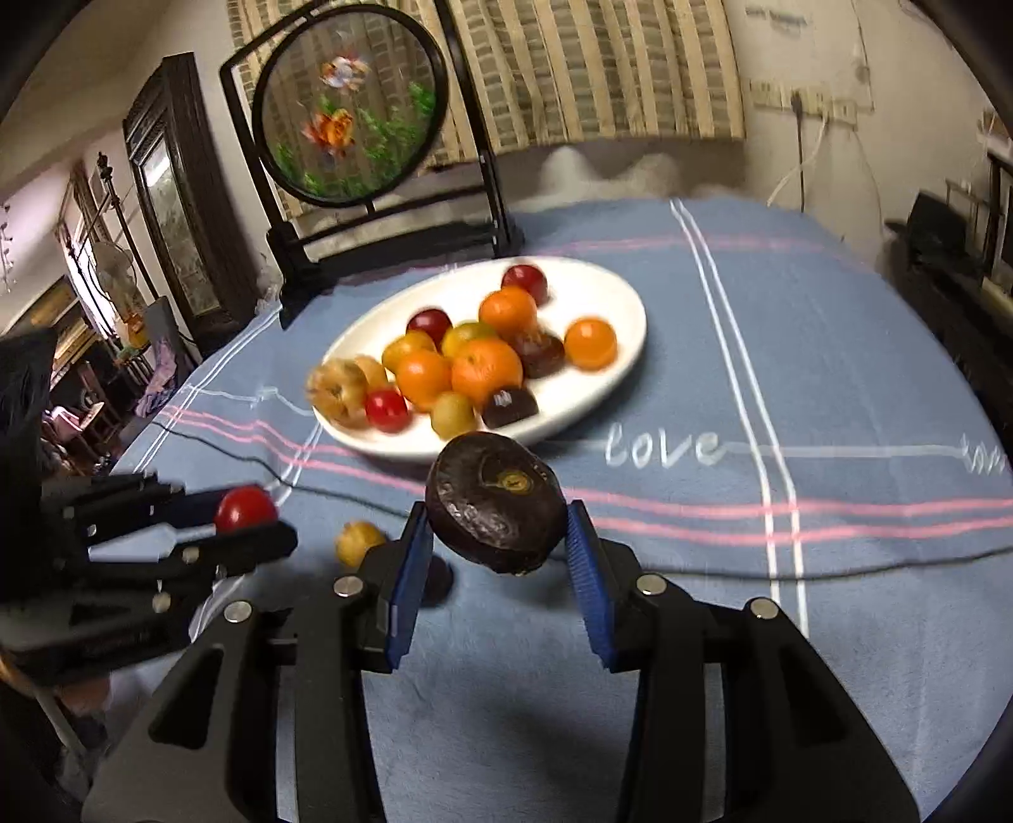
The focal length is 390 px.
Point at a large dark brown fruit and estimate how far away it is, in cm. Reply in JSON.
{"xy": [497, 509], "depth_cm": 10.5}
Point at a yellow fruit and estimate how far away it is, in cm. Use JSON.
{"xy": [357, 540], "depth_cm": 17.8}
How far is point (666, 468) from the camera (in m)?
0.183
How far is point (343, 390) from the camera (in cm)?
23.3
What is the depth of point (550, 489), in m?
0.116
